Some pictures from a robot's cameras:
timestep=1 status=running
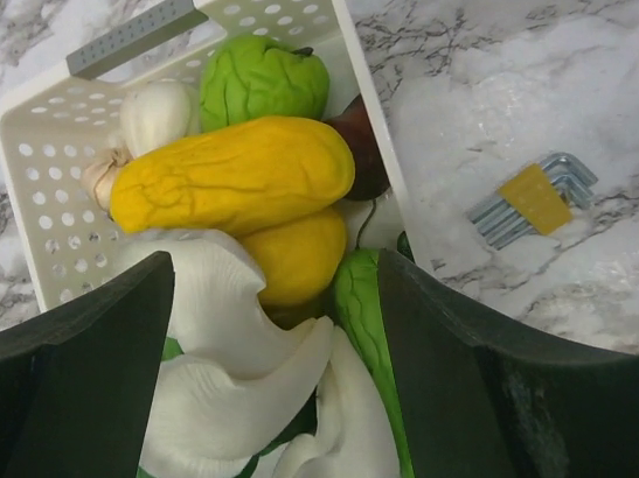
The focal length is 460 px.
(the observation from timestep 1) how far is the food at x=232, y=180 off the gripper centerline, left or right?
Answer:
19 mm left
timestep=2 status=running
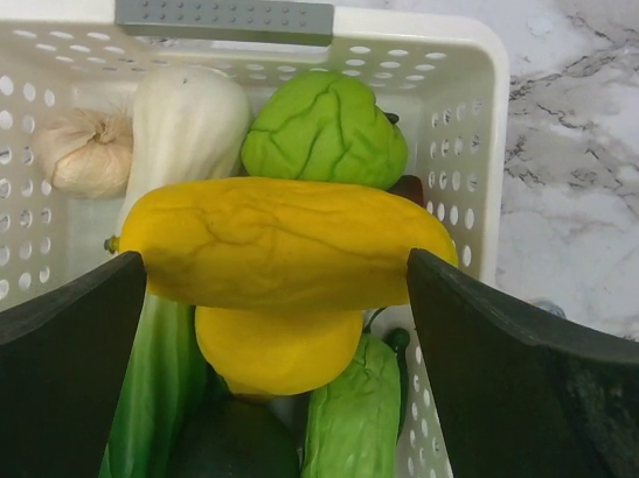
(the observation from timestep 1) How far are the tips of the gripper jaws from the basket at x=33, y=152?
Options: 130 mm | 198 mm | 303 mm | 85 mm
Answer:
198 mm
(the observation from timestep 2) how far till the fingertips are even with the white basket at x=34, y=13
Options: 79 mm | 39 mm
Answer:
79 mm
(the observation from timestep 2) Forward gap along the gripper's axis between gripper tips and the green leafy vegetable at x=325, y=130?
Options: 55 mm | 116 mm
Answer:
55 mm
